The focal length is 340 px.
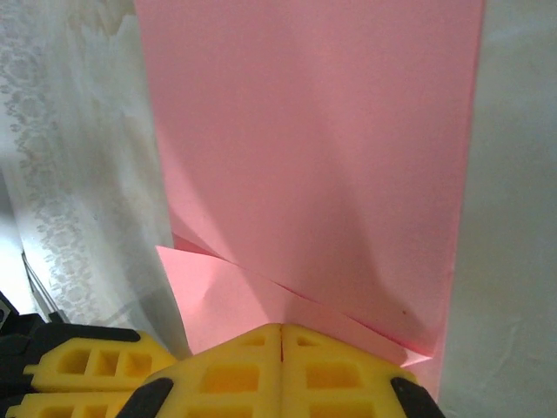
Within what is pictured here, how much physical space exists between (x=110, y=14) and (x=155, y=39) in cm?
3.5

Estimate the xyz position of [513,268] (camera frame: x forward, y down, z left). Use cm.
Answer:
(5.0, 0.8, -3.5)

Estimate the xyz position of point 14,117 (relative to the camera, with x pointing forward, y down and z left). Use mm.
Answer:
(533, -149, 416)

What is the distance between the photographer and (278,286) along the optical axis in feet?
0.30

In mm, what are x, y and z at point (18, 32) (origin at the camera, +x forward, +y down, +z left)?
(516, -274, 395)

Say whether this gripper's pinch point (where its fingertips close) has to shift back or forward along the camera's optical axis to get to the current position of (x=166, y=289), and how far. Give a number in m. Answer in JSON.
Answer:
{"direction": "forward", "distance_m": 0.057}

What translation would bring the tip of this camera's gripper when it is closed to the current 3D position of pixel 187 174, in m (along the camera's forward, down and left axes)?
(0.017, -0.048, 0.030)

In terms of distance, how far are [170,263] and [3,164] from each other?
0.57 m

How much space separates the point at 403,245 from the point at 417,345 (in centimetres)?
2.0

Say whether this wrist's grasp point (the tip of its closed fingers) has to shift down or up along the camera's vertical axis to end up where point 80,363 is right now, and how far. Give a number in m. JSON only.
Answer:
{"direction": "down", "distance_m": 0.026}

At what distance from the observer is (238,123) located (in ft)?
0.28

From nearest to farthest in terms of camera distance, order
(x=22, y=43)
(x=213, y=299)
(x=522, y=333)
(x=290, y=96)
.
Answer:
(x=522, y=333), (x=290, y=96), (x=213, y=299), (x=22, y=43)

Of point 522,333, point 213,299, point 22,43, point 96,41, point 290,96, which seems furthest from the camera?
point 22,43

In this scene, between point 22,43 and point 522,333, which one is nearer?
point 522,333

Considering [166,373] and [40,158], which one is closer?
[166,373]

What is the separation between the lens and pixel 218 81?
0.09 metres

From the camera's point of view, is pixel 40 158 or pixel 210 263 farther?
pixel 40 158

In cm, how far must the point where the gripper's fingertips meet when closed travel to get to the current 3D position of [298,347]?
1.8

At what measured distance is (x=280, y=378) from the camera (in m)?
0.06

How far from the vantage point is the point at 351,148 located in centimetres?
6.4

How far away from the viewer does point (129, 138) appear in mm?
139

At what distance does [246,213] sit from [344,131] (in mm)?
39

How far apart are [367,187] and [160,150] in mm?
83

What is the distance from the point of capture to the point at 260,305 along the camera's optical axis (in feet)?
0.32

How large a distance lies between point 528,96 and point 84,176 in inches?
8.43

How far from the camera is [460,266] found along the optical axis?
0.06 m

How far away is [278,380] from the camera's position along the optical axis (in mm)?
63
